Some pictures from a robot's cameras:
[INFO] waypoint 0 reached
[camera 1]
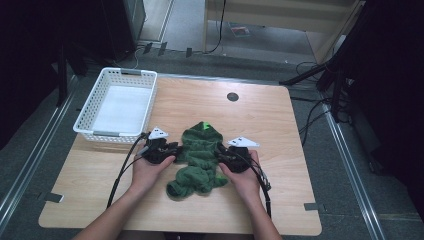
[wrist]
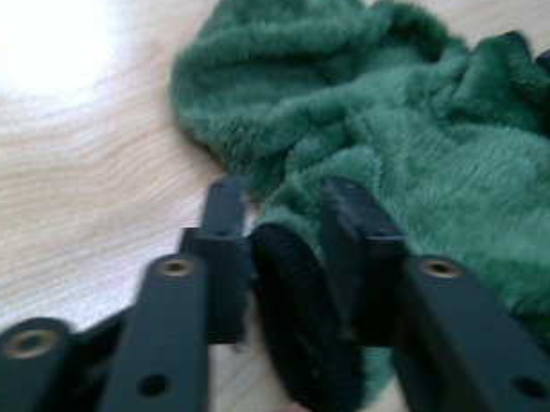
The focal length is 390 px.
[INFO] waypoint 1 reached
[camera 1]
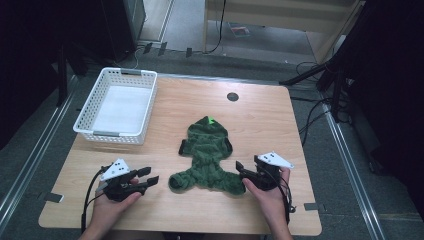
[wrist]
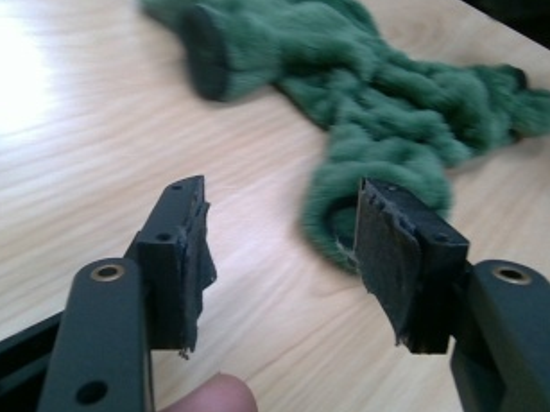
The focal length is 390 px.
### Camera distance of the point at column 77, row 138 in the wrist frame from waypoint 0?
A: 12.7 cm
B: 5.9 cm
A

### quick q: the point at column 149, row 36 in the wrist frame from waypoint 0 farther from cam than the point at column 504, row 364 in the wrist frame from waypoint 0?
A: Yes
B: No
A

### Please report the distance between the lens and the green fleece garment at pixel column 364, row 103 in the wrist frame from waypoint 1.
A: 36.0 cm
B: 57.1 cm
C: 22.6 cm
C

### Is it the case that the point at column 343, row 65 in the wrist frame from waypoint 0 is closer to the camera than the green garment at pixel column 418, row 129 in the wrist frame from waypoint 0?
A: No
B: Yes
A

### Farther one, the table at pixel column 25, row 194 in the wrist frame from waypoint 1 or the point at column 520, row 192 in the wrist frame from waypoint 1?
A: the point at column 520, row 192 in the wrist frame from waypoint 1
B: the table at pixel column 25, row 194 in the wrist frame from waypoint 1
A

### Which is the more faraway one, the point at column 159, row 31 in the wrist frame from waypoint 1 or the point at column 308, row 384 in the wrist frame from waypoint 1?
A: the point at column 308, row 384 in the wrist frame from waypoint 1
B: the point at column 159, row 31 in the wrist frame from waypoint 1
B

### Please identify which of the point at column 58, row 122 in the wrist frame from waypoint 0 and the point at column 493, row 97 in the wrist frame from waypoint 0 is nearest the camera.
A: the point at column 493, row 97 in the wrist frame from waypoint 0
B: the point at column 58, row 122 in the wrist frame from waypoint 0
B

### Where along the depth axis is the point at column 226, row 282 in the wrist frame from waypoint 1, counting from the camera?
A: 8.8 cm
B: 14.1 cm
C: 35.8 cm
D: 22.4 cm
B

